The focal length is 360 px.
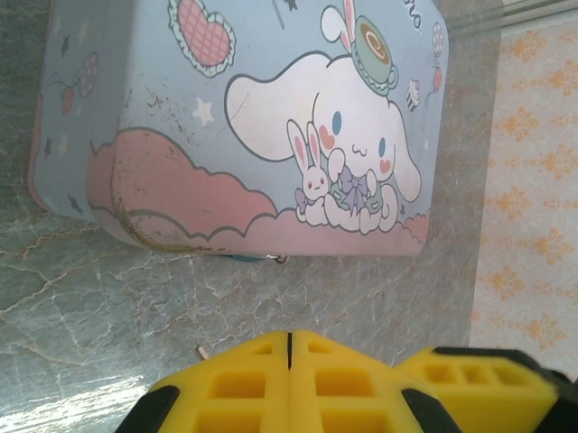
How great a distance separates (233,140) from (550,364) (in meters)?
0.701

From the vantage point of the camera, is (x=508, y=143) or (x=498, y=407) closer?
(x=498, y=407)

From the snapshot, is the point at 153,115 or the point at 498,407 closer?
the point at 153,115

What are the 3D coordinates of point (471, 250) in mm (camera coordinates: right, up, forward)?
(298, -53, 562)

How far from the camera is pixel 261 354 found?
7.9cm

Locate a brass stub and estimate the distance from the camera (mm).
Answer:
(200,348), 179 mm

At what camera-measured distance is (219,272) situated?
0.603 feet

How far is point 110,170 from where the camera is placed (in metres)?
0.069

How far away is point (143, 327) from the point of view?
0.508 feet

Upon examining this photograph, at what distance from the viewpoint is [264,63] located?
94 millimetres

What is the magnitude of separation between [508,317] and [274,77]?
0.678 meters

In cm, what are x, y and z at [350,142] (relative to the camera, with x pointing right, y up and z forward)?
(2.4, 2.8, 13.0)

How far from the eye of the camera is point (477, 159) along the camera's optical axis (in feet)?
1.790

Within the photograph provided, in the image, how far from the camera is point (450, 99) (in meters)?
0.431

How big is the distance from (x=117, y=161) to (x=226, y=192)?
0.027 m

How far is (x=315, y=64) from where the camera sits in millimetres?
111

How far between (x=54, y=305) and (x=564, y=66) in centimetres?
78.3

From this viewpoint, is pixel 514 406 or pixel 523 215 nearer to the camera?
pixel 514 406
